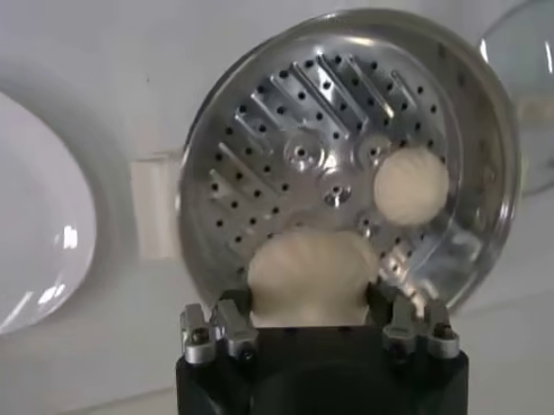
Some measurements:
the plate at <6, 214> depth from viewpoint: 0.461 meters
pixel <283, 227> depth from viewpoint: 0.372 meters
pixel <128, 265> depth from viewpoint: 0.513 meters
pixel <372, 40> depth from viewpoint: 0.323 meters
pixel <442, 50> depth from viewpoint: 0.292 meters
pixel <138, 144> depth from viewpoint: 0.468 meters
